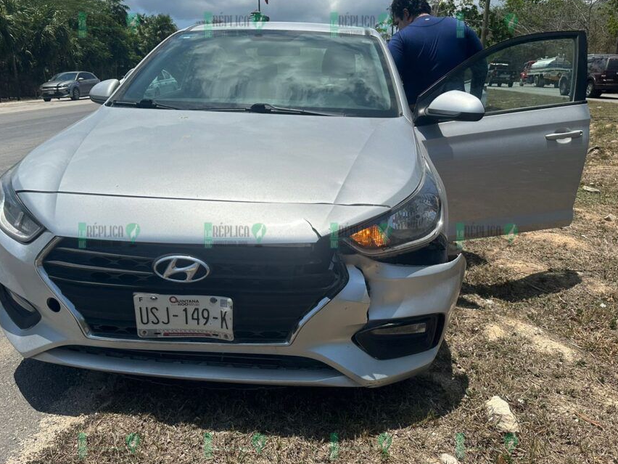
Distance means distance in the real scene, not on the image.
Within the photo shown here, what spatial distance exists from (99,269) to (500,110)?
2.54m

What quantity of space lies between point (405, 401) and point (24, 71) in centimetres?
3491

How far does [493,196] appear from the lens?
343cm

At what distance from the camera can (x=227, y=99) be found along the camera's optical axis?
3.04 m

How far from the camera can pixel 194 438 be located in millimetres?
2085

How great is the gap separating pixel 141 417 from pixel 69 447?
0.27 metres

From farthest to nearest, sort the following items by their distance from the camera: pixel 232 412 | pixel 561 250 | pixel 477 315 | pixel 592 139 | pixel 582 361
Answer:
pixel 592 139, pixel 561 250, pixel 477 315, pixel 582 361, pixel 232 412

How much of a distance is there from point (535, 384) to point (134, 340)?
5.60ft

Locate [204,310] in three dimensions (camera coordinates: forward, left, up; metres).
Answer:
(1.95, 0.35, -0.26)

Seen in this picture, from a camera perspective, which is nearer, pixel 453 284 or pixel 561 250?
pixel 453 284

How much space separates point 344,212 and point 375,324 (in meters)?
0.41

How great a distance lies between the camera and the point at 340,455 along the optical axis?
6.66 feet

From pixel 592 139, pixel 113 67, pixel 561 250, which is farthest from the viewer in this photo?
pixel 113 67

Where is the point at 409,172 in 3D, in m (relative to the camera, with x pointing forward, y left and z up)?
(2.23, -0.39, 0.23)

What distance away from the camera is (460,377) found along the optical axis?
8.46ft

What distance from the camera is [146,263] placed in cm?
193

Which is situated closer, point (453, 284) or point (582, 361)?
point (453, 284)

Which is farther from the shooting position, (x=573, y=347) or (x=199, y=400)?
(x=573, y=347)

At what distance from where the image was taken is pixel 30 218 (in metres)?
2.03

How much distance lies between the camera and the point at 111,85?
11.5ft

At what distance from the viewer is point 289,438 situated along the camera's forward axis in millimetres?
2104

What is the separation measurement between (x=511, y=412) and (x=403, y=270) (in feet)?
2.52

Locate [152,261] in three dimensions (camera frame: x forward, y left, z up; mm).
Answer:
(1918, 521, -99)
